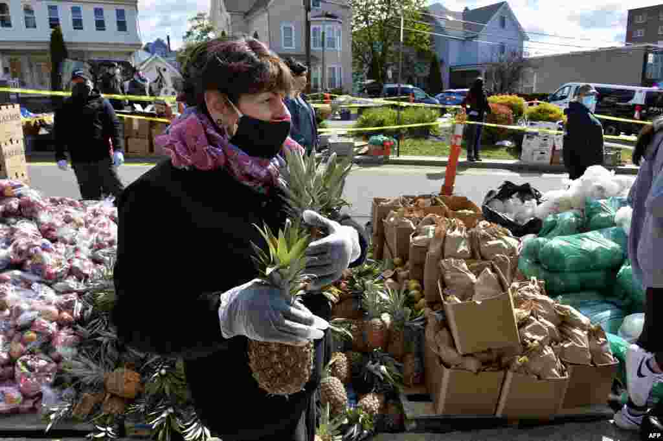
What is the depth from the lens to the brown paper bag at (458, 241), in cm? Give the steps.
Edges: (456, 219), (456, 258)
True span across the view ~ 28.4 cm
Span in the image = 258 - 219 = 39 px
Focal length ~ 480 px
Depth = focal length * true span / span in the image = 480 * 28.4 / 39 = 349.5 cm
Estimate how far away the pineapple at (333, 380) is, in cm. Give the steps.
Edges: (334, 352), (334, 416)
True span across the view ~ 39.3 cm
Span in the image = 416 - 352 = 64 px
Depth = focal length * true span / span in the image = 480 * 39.3 / 64 = 294.8 cm
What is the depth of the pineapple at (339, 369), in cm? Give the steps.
Edges: (342, 352), (343, 382)
True span across the view ~ 19.9 cm
Span in the image = sqrt((343 - 342)**2 + (382 - 352)**2) = 30 px
Depth = focal length * true span / span in the image = 480 * 19.9 / 30 = 318.4 cm
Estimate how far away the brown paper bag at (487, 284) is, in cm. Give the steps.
Edges: (485, 267), (485, 299)
True span across the view ~ 19.6 cm
Span in the image = 299 - 267 = 32 px
Depth = focal length * true span / span in the image = 480 * 19.6 / 32 = 294.0 cm
